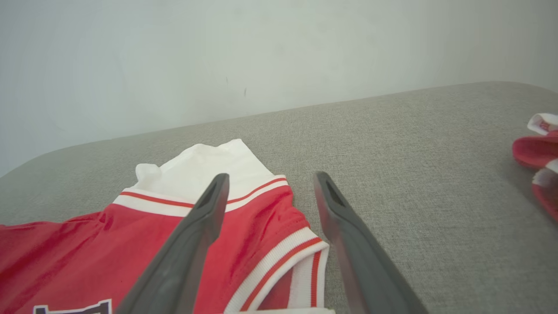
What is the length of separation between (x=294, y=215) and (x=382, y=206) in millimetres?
69

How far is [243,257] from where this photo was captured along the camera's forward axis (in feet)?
0.454

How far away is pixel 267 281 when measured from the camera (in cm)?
12.1

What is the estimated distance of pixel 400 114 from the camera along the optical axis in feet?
0.865

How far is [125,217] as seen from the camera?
7.13 inches

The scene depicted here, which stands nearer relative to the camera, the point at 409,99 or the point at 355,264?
the point at 355,264

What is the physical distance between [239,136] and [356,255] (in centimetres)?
25.5

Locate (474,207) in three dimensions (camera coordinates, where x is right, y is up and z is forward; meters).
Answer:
(0.137, -0.024, 0.146)

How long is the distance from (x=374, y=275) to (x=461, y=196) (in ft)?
0.470

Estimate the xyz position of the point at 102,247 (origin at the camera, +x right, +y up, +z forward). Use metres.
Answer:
(-0.145, -0.061, 0.169)

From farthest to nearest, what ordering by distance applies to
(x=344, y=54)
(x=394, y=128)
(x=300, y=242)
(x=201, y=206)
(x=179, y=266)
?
(x=344, y=54)
(x=394, y=128)
(x=300, y=242)
(x=201, y=206)
(x=179, y=266)

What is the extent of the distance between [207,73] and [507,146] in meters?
0.514

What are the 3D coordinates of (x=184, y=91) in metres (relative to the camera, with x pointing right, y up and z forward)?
(-0.230, 0.197, 0.509)

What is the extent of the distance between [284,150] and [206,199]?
161mm

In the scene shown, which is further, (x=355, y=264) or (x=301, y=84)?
(x=301, y=84)

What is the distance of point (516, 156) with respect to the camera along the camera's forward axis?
5.75 inches

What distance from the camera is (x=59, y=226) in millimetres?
192

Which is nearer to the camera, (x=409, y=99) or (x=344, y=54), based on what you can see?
(x=409, y=99)

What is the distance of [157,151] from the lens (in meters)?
0.317

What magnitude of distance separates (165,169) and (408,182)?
241 millimetres

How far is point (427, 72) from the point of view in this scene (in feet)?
1.408

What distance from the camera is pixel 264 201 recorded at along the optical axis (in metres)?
0.168

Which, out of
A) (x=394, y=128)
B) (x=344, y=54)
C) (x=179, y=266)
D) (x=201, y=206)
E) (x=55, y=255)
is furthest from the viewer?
(x=344, y=54)
